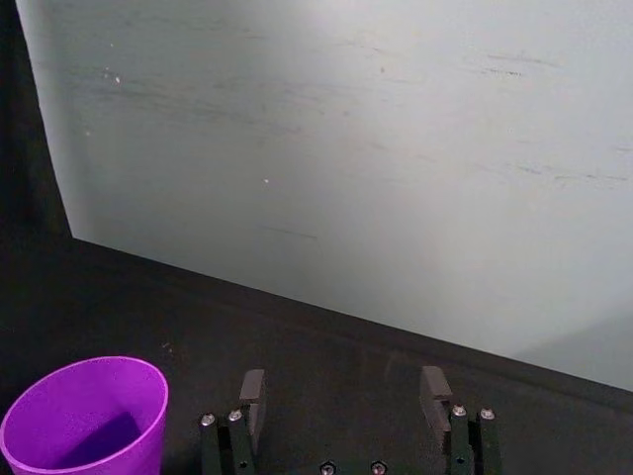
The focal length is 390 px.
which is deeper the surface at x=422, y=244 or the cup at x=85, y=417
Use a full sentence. Of the surface at x=422, y=244 and the cup at x=85, y=417, the camera is farther from the surface at x=422, y=244.
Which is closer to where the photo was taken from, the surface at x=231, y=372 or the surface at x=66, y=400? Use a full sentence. Of the surface at x=231, y=372 and the surface at x=66, y=400, the camera is closer to the surface at x=66, y=400.
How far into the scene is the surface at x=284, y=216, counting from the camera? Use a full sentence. The camera depth at the surface at x=284, y=216 is 73.4 cm.
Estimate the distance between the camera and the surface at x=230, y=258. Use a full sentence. The surface at x=230, y=258 has a depth from the camera of 80.5 cm.
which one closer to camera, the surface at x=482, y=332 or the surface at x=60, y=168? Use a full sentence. For the surface at x=482, y=332 versus the surface at x=60, y=168, closer to the camera is the surface at x=482, y=332.
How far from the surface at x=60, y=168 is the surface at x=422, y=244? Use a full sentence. The 3D distance between the surface at x=422, y=244 and the surface at x=60, y=168 comes to 79.2 cm.
